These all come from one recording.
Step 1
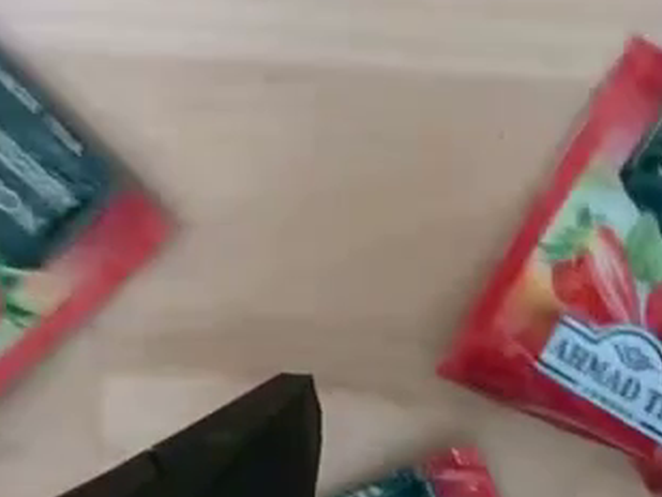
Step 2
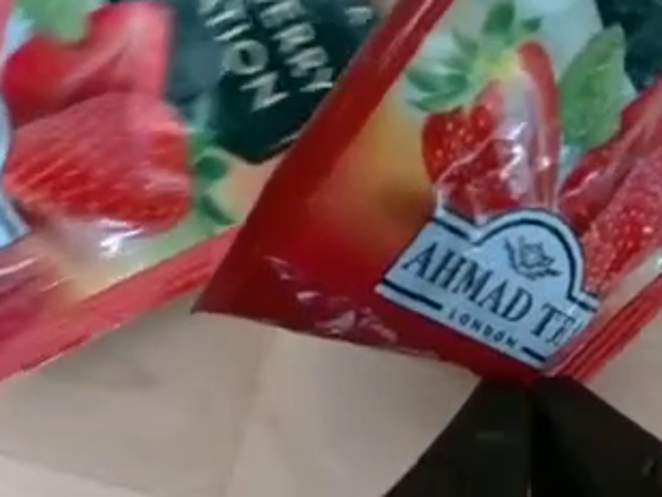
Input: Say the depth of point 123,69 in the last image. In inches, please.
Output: 3.5
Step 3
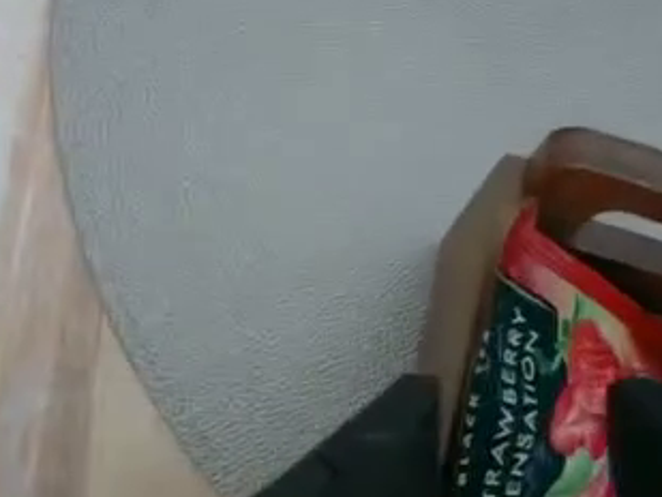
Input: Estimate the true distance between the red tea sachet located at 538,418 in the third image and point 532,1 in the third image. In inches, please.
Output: 5.4
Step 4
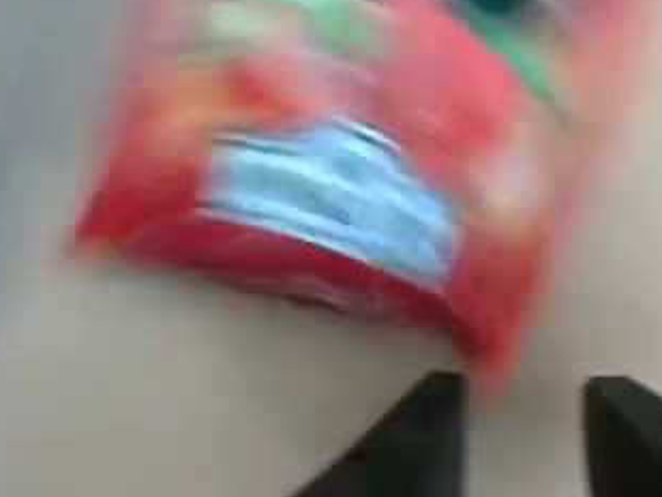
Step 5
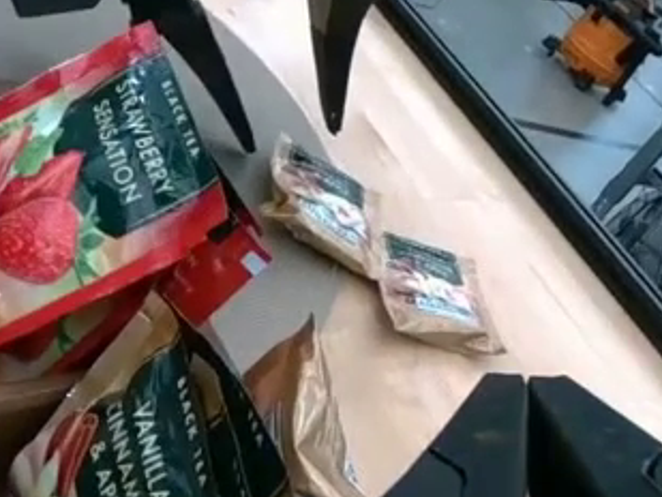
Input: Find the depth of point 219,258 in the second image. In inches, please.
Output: 3.7
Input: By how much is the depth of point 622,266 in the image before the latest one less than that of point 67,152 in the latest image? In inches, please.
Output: 2.5
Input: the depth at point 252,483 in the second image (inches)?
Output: 4.1
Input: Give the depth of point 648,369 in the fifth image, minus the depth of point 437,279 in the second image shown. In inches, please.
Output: 11.4
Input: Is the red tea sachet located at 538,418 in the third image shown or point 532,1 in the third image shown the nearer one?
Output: red tea sachet located at 538,418 in the third image shown
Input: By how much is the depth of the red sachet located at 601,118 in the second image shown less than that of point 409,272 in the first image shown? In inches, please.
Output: 2.0
